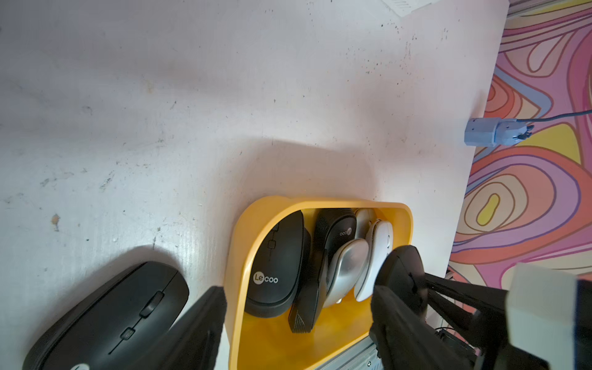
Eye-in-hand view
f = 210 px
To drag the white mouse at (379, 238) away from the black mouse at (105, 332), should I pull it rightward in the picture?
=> yes
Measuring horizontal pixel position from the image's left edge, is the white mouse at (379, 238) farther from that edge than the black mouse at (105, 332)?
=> yes
